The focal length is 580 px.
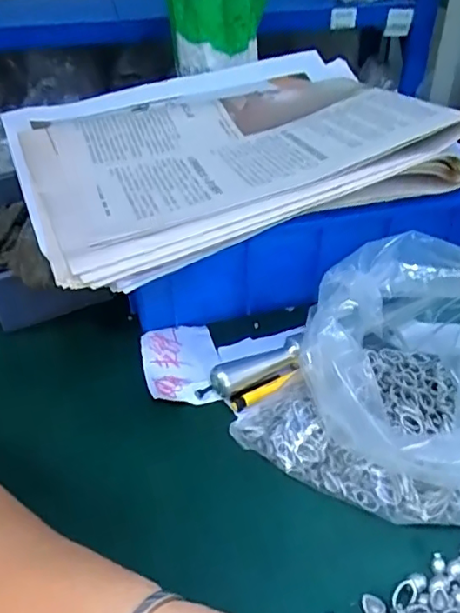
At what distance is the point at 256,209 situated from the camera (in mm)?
356

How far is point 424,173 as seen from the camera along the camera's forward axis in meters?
0.38

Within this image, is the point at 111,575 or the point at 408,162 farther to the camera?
the point at 408,162

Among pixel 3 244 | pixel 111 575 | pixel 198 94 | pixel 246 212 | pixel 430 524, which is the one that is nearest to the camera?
pixel 111 575

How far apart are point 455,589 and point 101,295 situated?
1.026 ft

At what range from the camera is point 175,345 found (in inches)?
16.40

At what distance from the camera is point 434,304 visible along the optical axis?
1.187 ft

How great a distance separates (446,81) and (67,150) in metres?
0.31

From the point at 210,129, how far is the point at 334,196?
127 mm

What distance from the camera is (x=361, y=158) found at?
1.200 ft

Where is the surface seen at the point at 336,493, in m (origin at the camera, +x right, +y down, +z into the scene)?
(0.061, 0.106, 0.322)

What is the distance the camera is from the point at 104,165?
0.42 meters

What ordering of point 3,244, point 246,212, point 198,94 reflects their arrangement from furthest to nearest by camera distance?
point 198,94 → point 3,244 → point 246,212

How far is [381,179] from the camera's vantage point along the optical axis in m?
0.37

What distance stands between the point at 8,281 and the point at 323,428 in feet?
0.76

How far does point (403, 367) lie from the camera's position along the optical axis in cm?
36.3

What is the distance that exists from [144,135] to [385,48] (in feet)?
5.10

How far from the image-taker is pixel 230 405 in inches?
14.69

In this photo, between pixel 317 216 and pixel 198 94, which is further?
pixel 198 94

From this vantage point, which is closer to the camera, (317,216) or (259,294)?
(317,216)

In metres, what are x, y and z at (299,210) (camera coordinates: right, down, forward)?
(0.044, -0.060, 0.368)

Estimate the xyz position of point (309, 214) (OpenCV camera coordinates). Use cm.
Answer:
(5.3, -6.1, 39.1)

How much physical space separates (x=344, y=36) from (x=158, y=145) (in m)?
1.44
